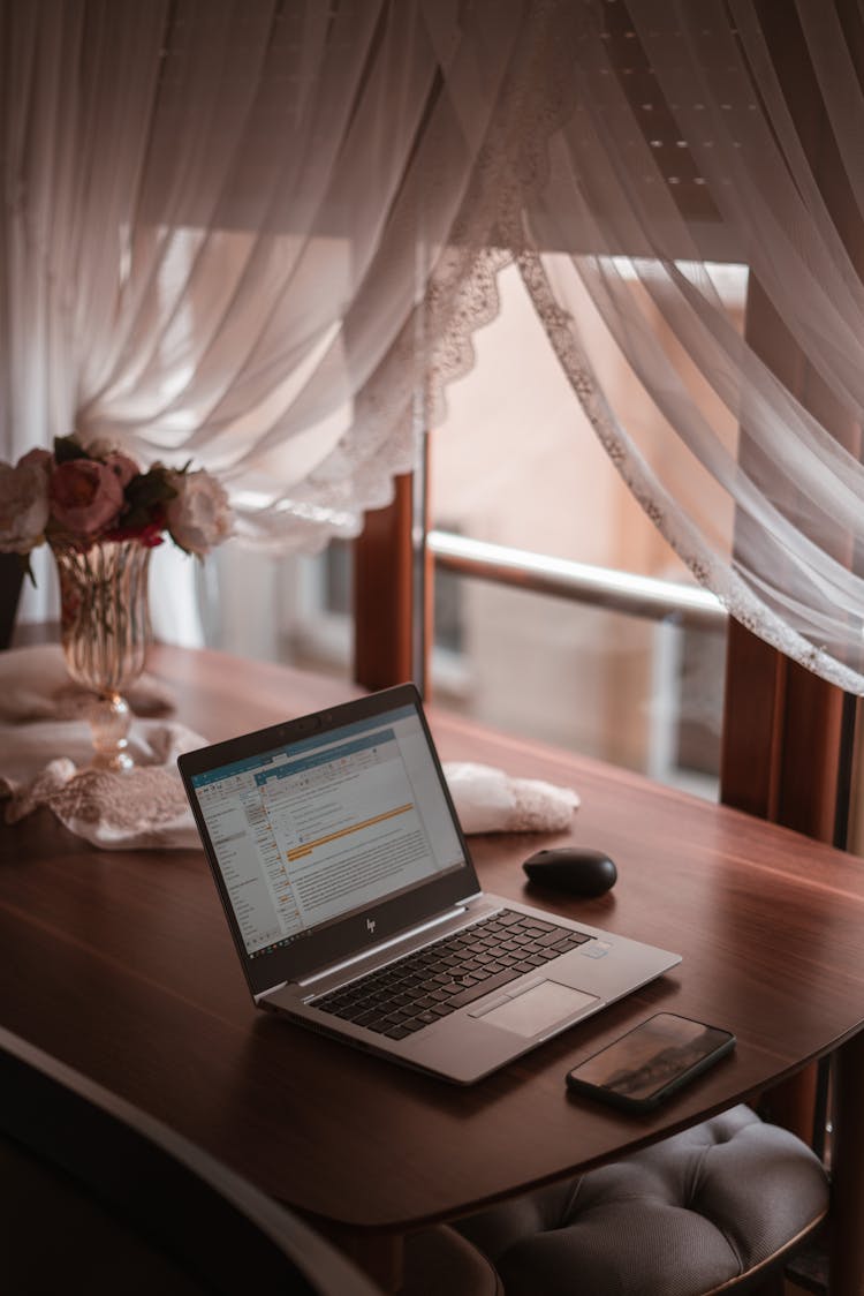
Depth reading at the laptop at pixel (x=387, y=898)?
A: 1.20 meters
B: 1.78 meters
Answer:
B
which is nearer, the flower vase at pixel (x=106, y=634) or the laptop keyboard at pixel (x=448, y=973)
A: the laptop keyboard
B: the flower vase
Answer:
A
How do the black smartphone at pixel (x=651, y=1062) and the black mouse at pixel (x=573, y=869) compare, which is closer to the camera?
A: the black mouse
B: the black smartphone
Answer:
B
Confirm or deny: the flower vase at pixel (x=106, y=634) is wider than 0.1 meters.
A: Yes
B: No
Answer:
B
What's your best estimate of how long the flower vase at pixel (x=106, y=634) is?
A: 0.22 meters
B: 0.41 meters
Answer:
A
